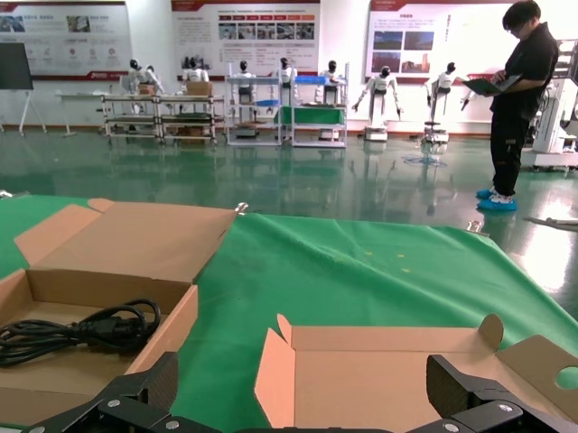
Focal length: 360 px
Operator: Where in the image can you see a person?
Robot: (519, 100)
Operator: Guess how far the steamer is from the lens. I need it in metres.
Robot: I can't spot any steamer.
